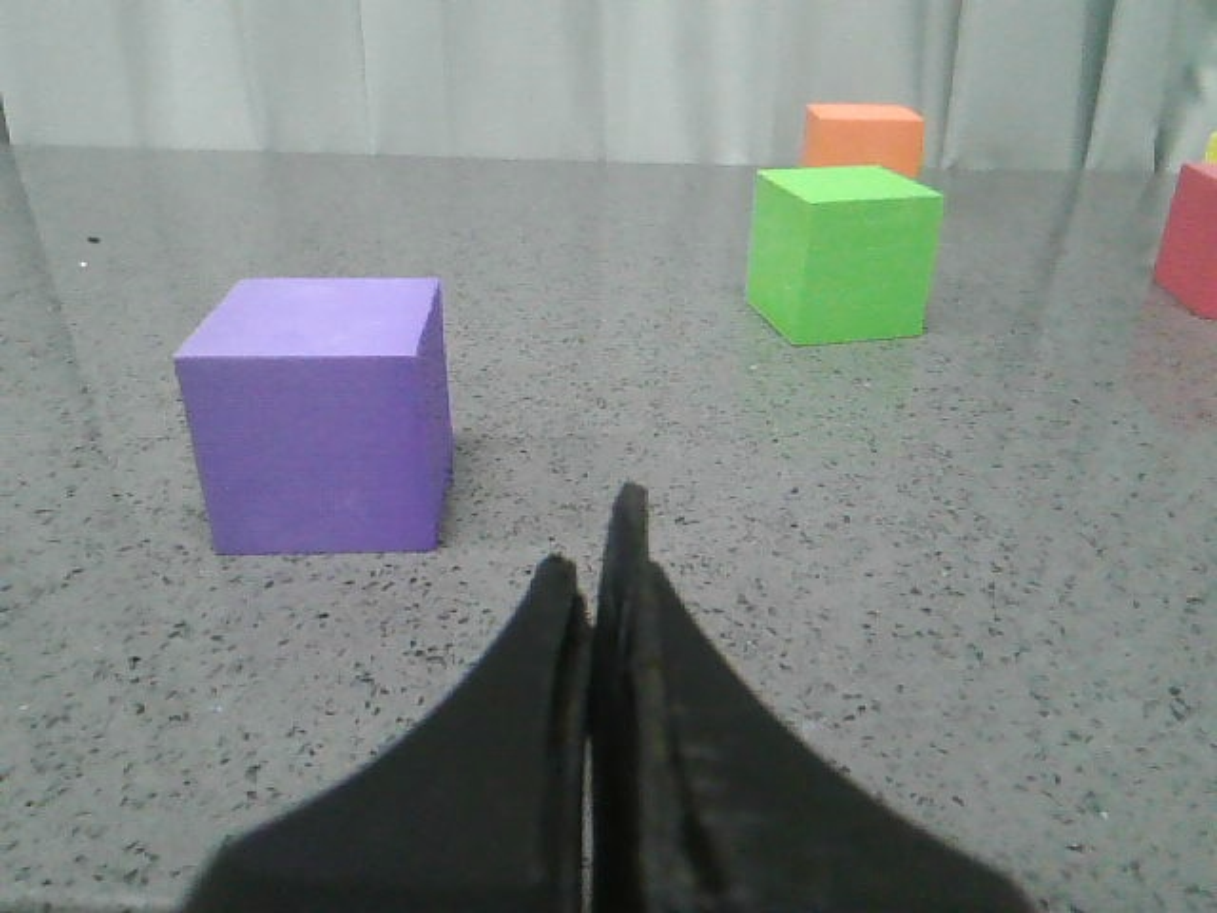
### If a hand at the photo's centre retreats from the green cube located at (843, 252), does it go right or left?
Left

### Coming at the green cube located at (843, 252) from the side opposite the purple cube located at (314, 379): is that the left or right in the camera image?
Right

